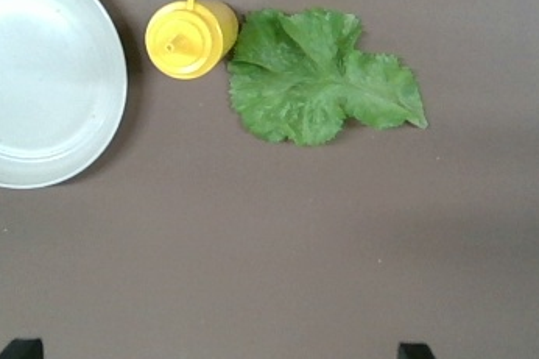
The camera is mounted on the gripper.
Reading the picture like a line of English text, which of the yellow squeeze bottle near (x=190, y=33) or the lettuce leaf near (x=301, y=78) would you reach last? the lettuce leaf
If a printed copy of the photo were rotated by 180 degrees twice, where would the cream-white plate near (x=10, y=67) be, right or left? left
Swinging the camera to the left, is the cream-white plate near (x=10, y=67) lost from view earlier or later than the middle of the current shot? later
